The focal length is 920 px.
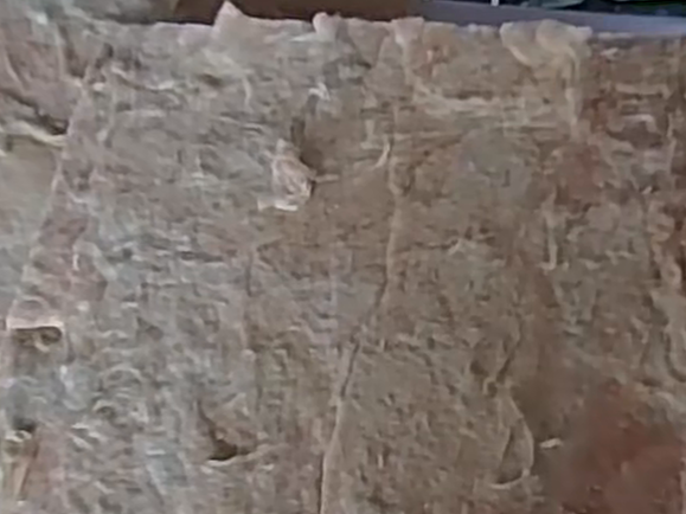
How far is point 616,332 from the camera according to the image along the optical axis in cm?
49.1

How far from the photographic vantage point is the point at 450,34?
1.984 ft

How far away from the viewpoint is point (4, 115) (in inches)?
26.61

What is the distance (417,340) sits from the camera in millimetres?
527

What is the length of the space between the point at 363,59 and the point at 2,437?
0.32m

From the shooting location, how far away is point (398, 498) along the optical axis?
486mm

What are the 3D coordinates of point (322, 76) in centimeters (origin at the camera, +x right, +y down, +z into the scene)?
(-0.8, -11.2, 61.1)

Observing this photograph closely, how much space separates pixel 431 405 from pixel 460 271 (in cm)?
8.4

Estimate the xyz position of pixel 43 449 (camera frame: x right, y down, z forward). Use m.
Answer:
(-0.167, 0.112, 0.541)

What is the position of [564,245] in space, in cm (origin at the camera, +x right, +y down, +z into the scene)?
(13.1, -0.6, 52.8)

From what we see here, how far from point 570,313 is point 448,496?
0.12m

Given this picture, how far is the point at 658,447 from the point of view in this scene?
0.46m

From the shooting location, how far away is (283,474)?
1.678 ft

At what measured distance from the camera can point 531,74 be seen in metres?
0.58

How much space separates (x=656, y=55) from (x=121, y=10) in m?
0.38

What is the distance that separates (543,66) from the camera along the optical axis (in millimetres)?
578
